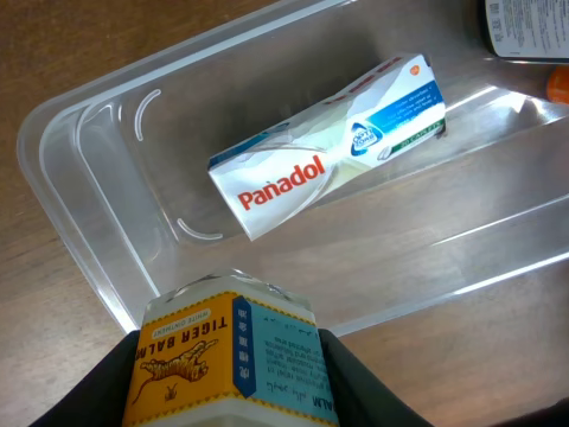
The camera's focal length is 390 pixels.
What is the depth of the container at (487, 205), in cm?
24.6
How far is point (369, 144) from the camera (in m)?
0.196
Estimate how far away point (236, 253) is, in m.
0.265
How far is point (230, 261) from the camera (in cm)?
26.7
